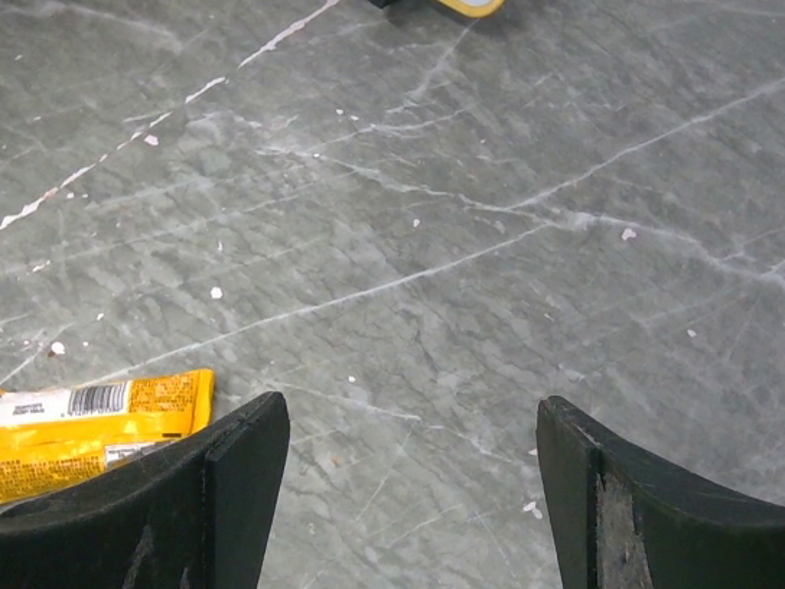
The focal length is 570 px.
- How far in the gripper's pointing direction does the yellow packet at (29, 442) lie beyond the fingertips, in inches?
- Around 2.5 inches
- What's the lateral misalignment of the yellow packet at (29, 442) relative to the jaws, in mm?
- 210 millimeters to the left
